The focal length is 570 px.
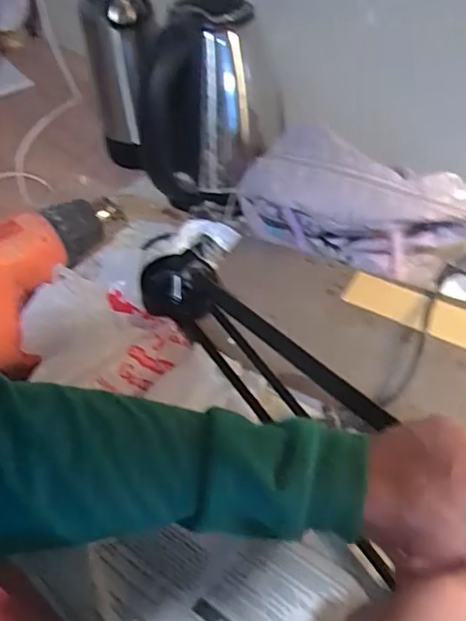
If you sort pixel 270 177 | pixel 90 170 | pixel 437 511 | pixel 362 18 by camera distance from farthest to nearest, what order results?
pixel 90 170 → pixel 362 18 → pixel 270 177 → pixel 437 511

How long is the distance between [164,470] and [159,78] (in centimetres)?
43.4

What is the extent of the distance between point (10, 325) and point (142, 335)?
5.82 inches

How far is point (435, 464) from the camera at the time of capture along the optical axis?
0.287 m

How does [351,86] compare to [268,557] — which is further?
[351,86]

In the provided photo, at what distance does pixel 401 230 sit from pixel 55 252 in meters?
0.357

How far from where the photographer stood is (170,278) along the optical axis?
1.939 feet

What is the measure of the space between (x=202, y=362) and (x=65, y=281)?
16.7 centimetres

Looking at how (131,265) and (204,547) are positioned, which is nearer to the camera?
(204,547)

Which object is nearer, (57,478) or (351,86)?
(57,478)

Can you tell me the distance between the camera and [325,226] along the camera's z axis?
22.57 inches

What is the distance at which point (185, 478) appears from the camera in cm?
30.8

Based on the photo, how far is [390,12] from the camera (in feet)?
2.291

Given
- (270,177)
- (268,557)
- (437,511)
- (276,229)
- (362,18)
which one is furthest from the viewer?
(362,18)

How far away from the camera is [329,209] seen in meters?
0.549

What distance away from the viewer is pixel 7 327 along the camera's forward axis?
57.9 cm

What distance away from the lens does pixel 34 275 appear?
0.600 metres

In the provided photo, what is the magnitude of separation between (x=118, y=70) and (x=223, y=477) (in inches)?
22.86

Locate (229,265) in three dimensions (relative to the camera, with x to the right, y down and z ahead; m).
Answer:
(-0.004, -0.049, 0.636)

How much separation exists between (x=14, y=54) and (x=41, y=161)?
1.378 feet

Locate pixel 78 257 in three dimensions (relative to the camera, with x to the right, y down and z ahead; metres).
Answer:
(-0.176, -0.060, 0.668)

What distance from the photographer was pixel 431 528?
0.285 m

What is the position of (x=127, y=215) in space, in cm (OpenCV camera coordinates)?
(-13.2, -11.9, 73.7)
